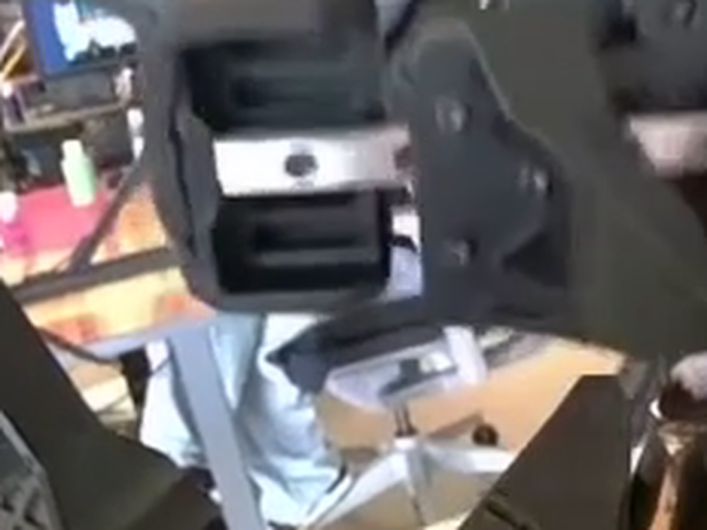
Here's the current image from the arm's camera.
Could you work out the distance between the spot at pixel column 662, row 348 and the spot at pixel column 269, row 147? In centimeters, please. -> Close to 9.0 cm.
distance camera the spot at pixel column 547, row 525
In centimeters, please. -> Its depth is about 7.0 cm.
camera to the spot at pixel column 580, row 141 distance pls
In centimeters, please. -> Looks like 14.2 cm.
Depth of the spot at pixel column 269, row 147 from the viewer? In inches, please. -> About 7.3 in.
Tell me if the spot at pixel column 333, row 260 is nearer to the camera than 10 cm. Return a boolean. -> false
